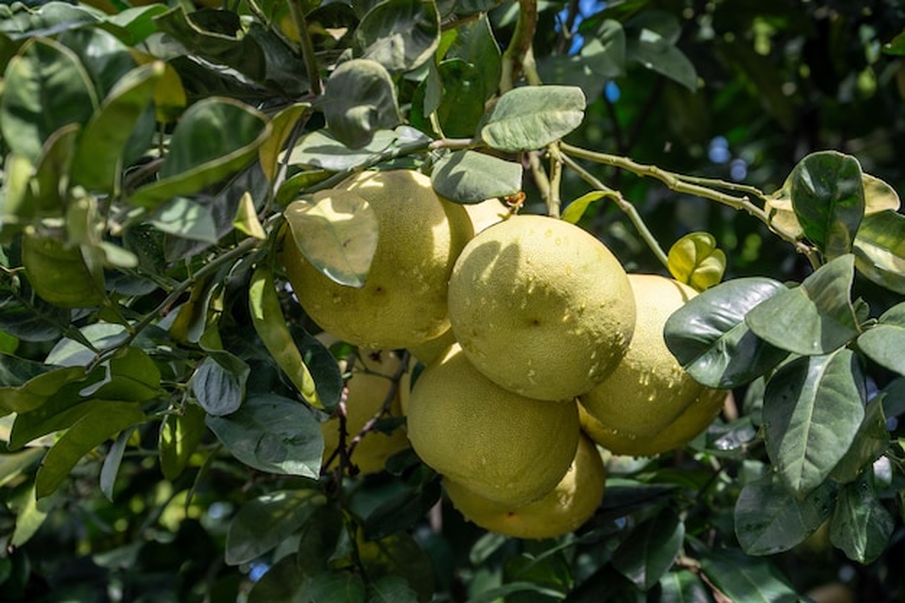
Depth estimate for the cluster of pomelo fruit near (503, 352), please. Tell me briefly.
Around 1.31 m.
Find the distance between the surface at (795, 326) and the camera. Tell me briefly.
1.21 m or so.
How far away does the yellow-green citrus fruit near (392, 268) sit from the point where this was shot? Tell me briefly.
Close to 1.34 m.
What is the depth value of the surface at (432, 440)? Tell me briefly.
1.41 m from the camera.
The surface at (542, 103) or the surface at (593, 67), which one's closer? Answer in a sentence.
That would be the surface at (542, 103).
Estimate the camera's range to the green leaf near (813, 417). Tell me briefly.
Close to 1.23 m.
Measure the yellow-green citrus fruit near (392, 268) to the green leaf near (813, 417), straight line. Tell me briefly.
~0.35 m
